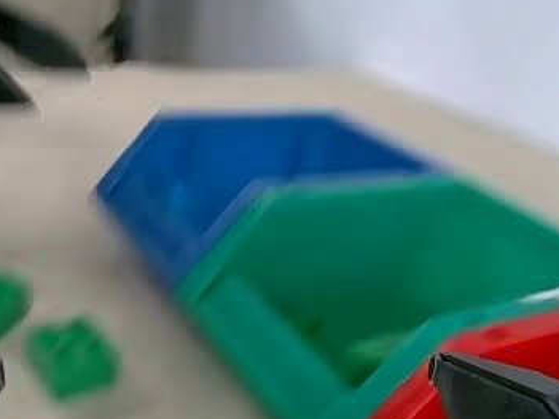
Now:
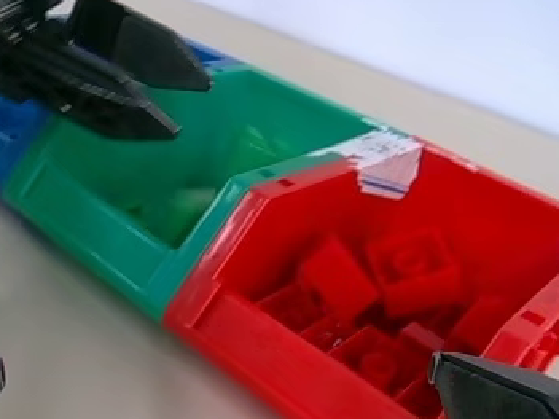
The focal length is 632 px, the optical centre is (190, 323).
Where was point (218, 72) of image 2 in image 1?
[423, 187]
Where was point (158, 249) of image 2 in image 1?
[331, 386]
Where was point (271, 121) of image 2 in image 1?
[482, 244]
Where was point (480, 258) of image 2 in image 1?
out of view
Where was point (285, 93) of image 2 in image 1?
[504, 214]
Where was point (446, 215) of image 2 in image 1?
out of view
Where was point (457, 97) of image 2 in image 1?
out of view
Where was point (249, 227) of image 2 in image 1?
hidden
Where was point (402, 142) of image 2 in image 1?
out of view
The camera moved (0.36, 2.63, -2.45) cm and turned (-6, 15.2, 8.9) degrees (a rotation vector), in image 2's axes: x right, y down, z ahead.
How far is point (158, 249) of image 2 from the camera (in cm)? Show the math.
Match in image 1: (331, 386)
Lens distortion: small
With the camera's turn undone = (331, 386) rotated by (6, -15.2, -8.9) degrees = (164, 310)
Shift in y = 310 - 249 = 61 px
Pixels from centre = 310 - 323 = -13 px
Depth = (focal length × move down - pixels from centre × move ahead) / shift = (632 × 2.63 - (-13) × (-2.45)) / 61 = (1662.16 - 31.85) / 61 = 1630.31 / 61 = 26.7 cm
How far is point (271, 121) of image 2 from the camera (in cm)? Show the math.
Match in image 1: (482, 244)
Lens distortion: small
With the camera's turn undone = (482, 244) rotated by (6, -15.2, -8.9) degrees = (282, 155)
Shift in y = 155 - 121 = 34 px
Pixels from centre = 155 - 323 = -168 px
Depth = (focal length × move down - pixels from centre × move ahead) / shift = (632 × 2.63 - (-168) × (-2.45)) / 34 = (1662.16 - 411.6) / 34 = 1250.56 / 34 = 36.8 cm
